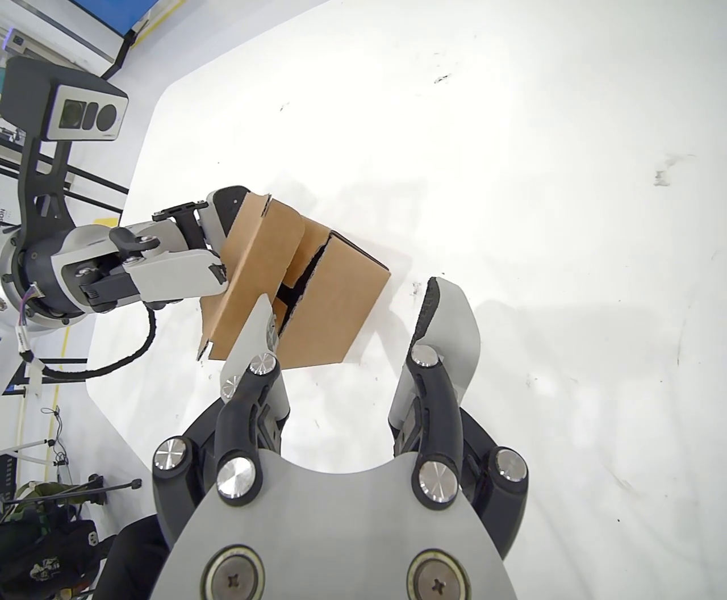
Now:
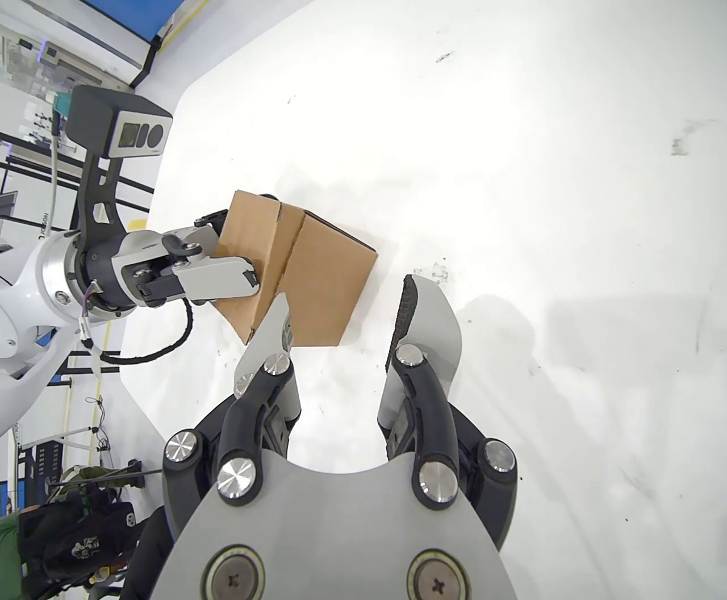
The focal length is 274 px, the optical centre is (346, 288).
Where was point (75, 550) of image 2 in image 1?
[33, 572]
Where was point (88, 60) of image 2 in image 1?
[58, 51]
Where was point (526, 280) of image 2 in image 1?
[522, 295]
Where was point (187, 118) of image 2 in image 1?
[167, 118]
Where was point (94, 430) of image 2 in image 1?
[51, 443]
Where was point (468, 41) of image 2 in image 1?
[465, 64]
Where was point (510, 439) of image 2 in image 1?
[509, 446]
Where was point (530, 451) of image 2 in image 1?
[528, 457]
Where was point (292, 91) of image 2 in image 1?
[284, 98]
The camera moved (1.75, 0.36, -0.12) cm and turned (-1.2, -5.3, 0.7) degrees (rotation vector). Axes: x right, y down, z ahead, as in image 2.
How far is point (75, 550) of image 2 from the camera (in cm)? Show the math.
Match in image 1: (33, 572)
Lens distortion: too large to triangulate
Depth ~ 104.3 cm
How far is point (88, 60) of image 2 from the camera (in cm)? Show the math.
Match in image 1: (58, 51)
Lens distortion: too large to triangulate
Depth ~ 242.2 cm
